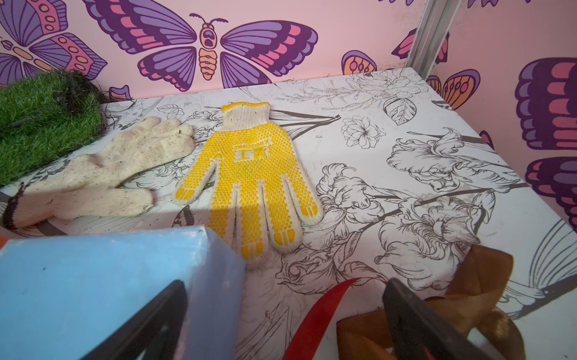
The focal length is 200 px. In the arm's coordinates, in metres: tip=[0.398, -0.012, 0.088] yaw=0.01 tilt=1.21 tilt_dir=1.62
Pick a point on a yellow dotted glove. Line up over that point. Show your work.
Yellow dotted glove: at (265, 194)
Where the gripper would land: (293, 324)
Offset right in the image ≈ -0.028 m
Offset up in the image ≈ 0.109 m
Image right, in the arm's axes = (cos(yaw), sin(yaw)) = (cos(0.01), sin(0.01)) = (1.000, 0.010)
Image up, in the arm's axes = (-sin(yaw), cos(yaw)) = (-0.010, 1.000)
Move = offset right * image right + offset up * image up = -0.028 * (1.000, 0.010) + 0.109 * (-0.010, 1.000) = (-0.029, 0.109) m
New position = tip + move = (0.398, -0.012) + (-0.029, 0.109) = (0.369, 0.097) m
Distance to move = sqrt((-0.029)^2 + 0.109^2) = 0.113 m
Already lined up (within 0.02 m)? 0.113 >= 0.02, so no
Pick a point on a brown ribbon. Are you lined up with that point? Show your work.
Brown ribbon: at (465, 306)
Where the gripper would land: (293, 324)
Offset right in the image ≈ 0.116 m
Offset up in the image ≈ 0.007 m
Image right, in the arm's axes = (cos(yaw), sin(yaw)) = (cos(0.01), sin(0.01)) = (1.000, 0.010)
Image up, in the arm's axes = (-sin(yaw), cos(yaw)) = (-0.010, 1.000)
Move = offset right * image right + offset up * image up = 0.116 * (1.000, 0.010) + 0.007 * (-0.010, 1.000) = (0.116, 0.008) m
New position = tip + move = (0.398, -0.012) + (0.116, 0.008) = (0.514, -0.004) m
Distance to move = sqrt(0.116^2 + 0.008^2) = 0.116 m
Lined up (within 0.02 m)? 0.116 >= 0.02, so no
